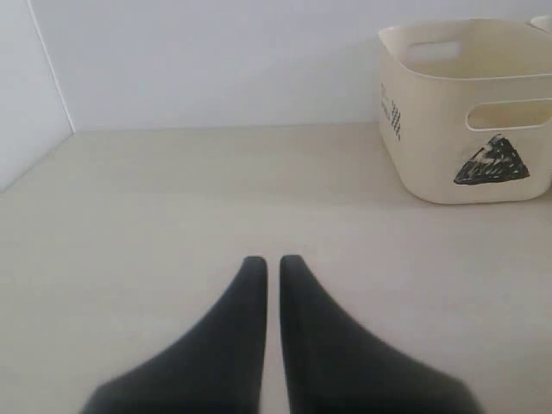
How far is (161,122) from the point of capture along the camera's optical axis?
689 mm

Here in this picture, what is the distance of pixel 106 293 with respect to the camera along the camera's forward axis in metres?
0.378

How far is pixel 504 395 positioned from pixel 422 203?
222mm

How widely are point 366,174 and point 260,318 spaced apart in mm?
457

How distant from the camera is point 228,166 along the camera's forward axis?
22.37 inches

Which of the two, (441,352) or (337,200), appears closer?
(441,352)

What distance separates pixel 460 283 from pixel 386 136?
23.8 cm

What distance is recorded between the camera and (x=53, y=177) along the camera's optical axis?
0.578 metres

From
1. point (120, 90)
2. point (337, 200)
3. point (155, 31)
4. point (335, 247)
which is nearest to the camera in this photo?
point (335, 247)

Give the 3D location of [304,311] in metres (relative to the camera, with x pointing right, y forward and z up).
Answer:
(0.006, 0.084, -0.024)

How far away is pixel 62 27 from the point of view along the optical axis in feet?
2.029

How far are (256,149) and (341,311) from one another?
20.93 inches

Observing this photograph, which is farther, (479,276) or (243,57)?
(243,57)

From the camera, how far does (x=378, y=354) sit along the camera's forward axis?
67 mm

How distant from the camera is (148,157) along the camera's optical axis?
0.612m

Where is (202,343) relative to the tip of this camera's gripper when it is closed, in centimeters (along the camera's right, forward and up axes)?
(-1.4, -4.9, 0.6)

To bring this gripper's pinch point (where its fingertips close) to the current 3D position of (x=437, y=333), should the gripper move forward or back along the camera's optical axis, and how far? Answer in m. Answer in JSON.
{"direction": "forward", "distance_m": 0.197}

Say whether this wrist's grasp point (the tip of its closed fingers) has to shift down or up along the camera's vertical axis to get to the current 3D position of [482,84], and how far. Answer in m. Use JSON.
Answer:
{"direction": "up", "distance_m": 0.119}

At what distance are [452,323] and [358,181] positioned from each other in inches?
8.62

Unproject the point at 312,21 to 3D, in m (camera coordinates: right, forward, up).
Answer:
(0.053, 0.585, 0.227)

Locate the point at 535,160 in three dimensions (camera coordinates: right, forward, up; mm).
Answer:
(250, 411, 26)

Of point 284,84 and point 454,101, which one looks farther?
point 284,84

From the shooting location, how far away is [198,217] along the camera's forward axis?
1.542 ft

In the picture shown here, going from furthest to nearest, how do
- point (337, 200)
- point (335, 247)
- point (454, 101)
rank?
point (337, 200) > point (335, 247) > point (454, 101)

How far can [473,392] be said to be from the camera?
277 millimetres

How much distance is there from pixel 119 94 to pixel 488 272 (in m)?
0.566

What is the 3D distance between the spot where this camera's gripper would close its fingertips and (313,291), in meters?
0.029
